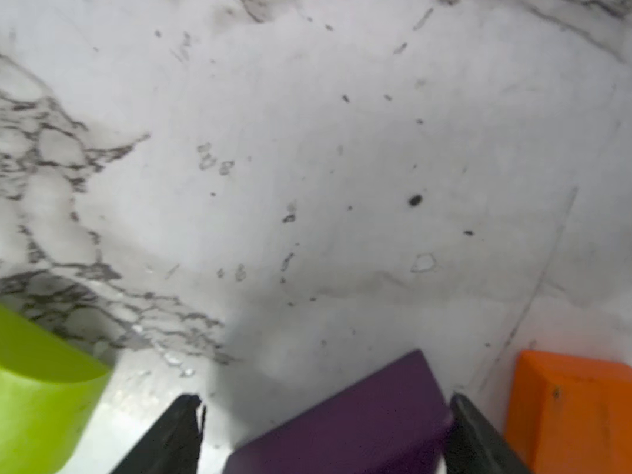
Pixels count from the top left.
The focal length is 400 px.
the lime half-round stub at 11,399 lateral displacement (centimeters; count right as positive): -7.1
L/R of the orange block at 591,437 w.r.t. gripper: right
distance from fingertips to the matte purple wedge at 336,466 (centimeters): 1.2
